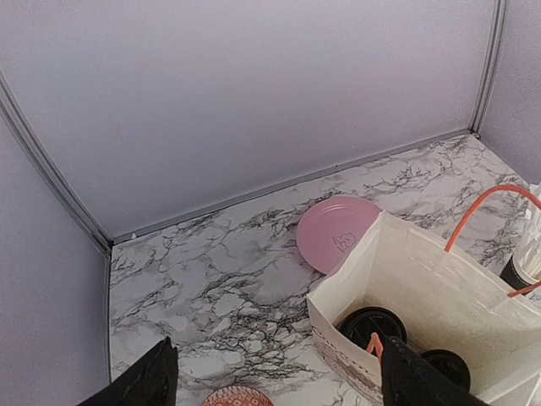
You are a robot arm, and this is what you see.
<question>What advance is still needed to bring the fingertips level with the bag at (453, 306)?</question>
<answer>Around 12.3 centimeters</answer>
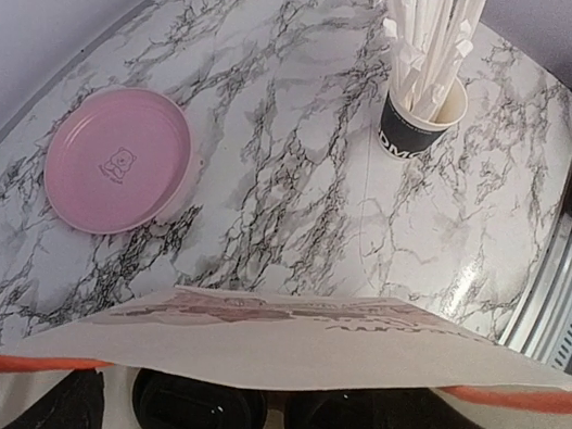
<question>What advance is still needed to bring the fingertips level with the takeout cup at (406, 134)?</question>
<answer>Around 28.8 centimeters</answer>
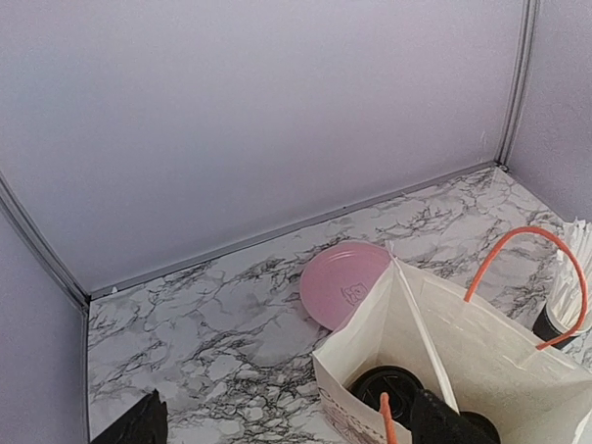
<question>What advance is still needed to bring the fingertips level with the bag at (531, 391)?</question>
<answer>Around 8.4 centimeters</answer>
